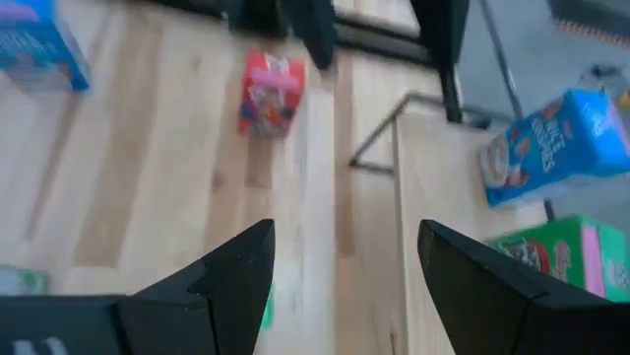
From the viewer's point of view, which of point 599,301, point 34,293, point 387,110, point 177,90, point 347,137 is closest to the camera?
point 599,301

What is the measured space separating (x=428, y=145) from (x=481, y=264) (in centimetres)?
31.6

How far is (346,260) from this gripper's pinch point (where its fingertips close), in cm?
35.2

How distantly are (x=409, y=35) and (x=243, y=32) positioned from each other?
0.326m

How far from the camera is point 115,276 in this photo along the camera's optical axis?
360 millimetres

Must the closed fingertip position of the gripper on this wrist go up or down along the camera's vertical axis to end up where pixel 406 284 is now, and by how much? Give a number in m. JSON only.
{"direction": "down", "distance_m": 0.079}

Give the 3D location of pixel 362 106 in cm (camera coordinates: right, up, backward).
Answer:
(7.6, 13.0, -55.9)

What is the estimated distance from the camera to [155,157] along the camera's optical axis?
423mm

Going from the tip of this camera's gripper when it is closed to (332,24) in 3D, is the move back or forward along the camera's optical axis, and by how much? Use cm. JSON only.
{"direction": "forward", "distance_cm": 3.0}

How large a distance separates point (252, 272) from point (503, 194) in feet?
1.114

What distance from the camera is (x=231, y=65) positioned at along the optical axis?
51.2 centimetres

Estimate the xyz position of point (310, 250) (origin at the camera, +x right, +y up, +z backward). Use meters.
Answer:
(-0.012, -0.096, -0.437)

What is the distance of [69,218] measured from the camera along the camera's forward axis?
36.8cm

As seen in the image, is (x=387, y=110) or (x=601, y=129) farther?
(x=387, y=110)

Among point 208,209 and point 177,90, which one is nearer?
point 208,209

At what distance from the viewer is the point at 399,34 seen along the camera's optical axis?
2.072 feet

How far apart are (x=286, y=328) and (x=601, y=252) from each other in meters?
0.321

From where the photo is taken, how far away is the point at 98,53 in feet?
1.486

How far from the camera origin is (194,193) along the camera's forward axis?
420 millimetres

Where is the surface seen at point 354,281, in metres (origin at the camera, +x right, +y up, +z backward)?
(0.049, -0.139, -0.439)

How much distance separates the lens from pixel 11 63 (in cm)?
35.6

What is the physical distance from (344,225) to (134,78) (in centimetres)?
36.9

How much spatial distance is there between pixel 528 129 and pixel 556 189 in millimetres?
65

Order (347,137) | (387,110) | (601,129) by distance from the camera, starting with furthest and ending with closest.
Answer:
(387,110), (347,137), (601,129)

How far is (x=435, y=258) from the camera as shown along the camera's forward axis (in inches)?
3.67

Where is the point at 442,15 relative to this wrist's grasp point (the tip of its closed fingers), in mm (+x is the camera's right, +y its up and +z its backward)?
(55, 106, -60)

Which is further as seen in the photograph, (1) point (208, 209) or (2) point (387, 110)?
(2) point (387, 110)
